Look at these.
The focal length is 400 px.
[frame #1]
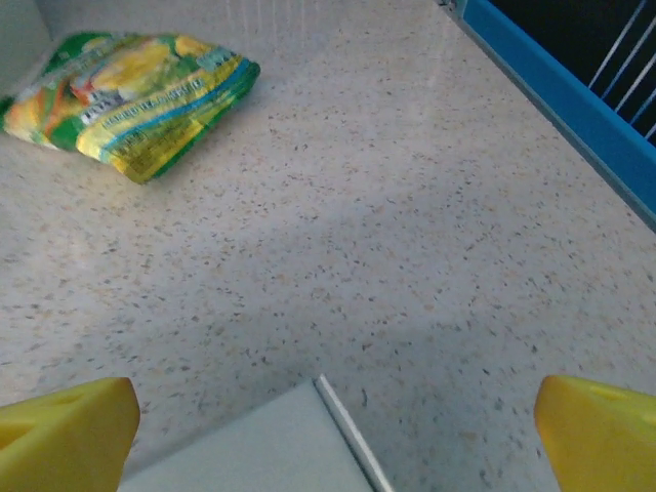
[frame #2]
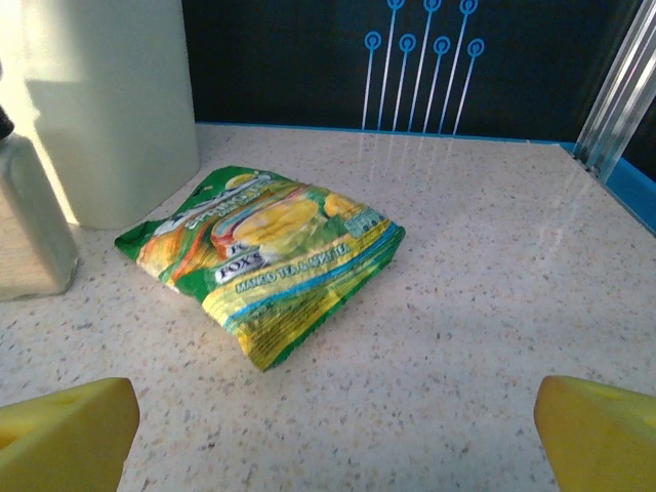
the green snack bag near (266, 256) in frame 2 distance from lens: 21.1 cm.
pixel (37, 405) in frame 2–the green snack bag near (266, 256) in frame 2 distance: 13.9 cm.
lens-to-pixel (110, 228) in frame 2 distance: 28.3 cm.
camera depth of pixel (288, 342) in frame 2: 19.5 cm.
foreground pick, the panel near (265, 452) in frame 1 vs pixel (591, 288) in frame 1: The panel near (265, 452) in frame 1.
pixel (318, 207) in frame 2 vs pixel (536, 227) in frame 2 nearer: Pixel (318, 207) in frame 2.
